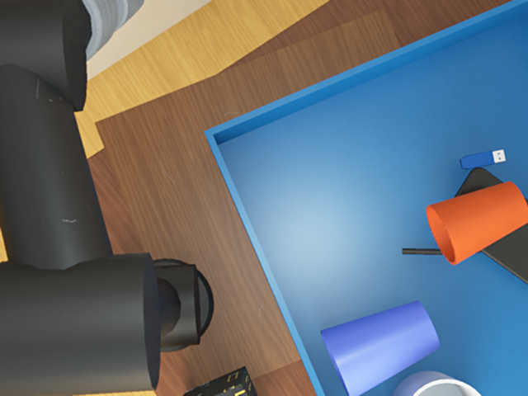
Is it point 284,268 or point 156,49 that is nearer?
point 284,268

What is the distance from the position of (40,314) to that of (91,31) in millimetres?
235

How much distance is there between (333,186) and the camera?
0.99m

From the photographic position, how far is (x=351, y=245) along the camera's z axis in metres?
0.99

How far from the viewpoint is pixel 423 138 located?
1.00 metres

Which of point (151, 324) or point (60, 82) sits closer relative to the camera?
point (151, 324)

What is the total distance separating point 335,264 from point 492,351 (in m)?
0.19

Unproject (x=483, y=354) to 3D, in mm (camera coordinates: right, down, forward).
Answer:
(238, 169, 976)

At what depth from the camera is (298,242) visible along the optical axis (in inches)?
38.90

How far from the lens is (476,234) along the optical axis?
0.89 meters

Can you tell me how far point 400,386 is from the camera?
0.96 m

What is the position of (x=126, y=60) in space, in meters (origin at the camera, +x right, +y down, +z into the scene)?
(-0.275, -0.275, 1.801)

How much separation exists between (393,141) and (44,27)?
1.798 ft

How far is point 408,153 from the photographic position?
99.9 centimetres

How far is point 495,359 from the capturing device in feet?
3.20

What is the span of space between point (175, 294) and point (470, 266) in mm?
362

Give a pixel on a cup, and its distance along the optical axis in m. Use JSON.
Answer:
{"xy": [476, 219], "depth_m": 0.892}

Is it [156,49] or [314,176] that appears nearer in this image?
[314,176]
